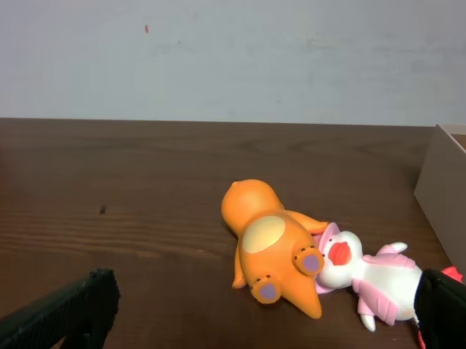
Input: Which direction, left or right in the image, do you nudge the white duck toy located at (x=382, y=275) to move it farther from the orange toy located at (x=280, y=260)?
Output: right
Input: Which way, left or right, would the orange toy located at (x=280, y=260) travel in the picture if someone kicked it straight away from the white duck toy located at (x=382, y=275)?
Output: left
